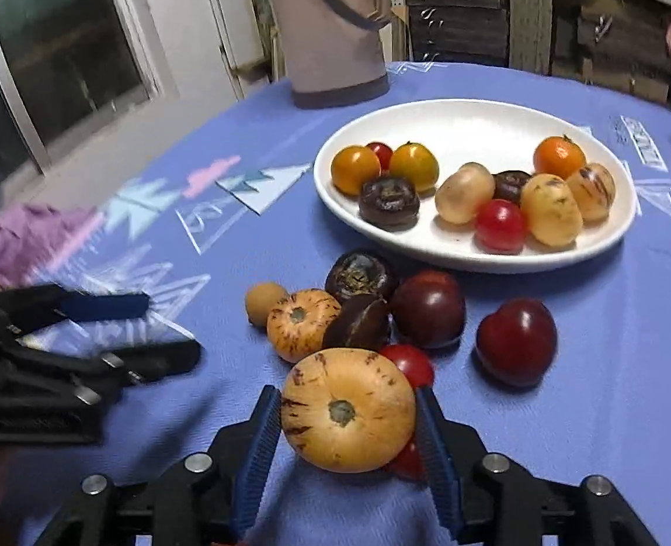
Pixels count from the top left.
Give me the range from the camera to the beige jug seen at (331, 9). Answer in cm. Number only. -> 38.9
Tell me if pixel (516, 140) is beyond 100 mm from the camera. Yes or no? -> Yes
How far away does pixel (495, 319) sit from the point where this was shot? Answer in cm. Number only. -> 15.1
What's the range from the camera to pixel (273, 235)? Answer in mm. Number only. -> 283
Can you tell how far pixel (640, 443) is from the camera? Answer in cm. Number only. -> 11.2
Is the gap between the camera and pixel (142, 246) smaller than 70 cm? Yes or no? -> Yes
